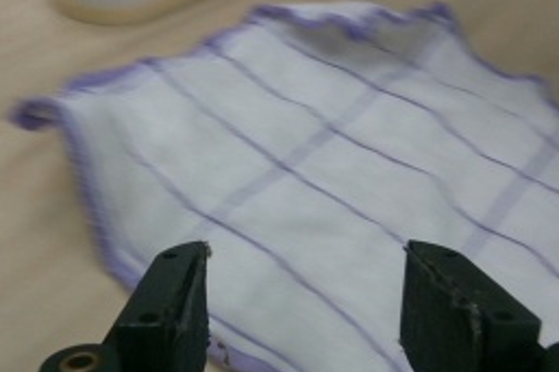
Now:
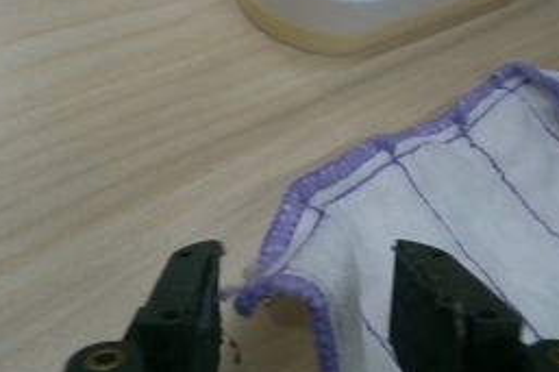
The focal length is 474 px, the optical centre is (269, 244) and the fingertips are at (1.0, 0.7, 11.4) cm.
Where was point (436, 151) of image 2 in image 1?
[195, 64]
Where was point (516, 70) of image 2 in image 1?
[258, 9]
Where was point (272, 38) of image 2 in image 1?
[79, 21]
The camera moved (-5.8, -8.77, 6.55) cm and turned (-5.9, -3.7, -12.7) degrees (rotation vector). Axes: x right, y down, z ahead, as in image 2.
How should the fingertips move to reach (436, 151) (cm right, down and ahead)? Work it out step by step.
Same point in image 1: (195, 64)
Lens distortion: small
Corrected for the turn = (195, 64) rotated by (5.9, 3.7, 12.7) degrees = (272, -2)
Parallax in x = 272 − 436 = -164 px
Pixels from centre = 272 − 269 = 3 px
Depth = (focal length × move right − pixels from centre × move ahead) / parallax = (474 × (-5.8) − 3 × 6.55) / (-164) = (-2749.2 − 19.65) / (-164) = -2768.85 / (-164) = 16.9 cm
Right of the camera = (x − centre x) × depth / focal length = (436 − 269) × 16.9 / 474 = 6.0 cm
Down from the camera = (y − centre y) × depth / focal length = (151 − 244) × 16.9 / 474 = -3.3 cm
From the fingertips = (right, down, depth) − fingertips = (6.0, -3.3, 16.9) − (1.0, 0.7, 11.4) = (5.0, -4.0, 5.5) cm
Is that point where the fingertips would close? no
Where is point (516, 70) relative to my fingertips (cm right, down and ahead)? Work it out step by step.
Same point in image 1: (258, 9)
Lens distortion: small
Corrected for the turn = (258, 9) rotated by (5.9, 3.7, 12.7) degrees = (350, -49)
Parallax in x = 350 − 516 = -166 px
Pixels from centre = 350 − 269 = 81 px
Depth = (focal length × move right − pixels from centre × move ahead) / parallax = (474 × (-5.8) − 81 × 6.55) / (-166) = (-2749.2 − 530.55) / (-166) = -3279.75 / (-166) = 19.8 cm
Right of the camera = (x − centre x) × depth / focal length = (516 − 269) × 19.8 / 474 = 10.3 cm
Down from the camera = (y − centre y) × depth / focal length = (70 − 244) × 19.8 / 474 = -7.3 cm
From the fingertips = (right, down, depth) − fingertips = (10.3, -7.3, 19.8) − (1.0, 0.7, 11.4) = (9.3, -8.0, 8.4) cm
Is that point where the fingertips would close? no
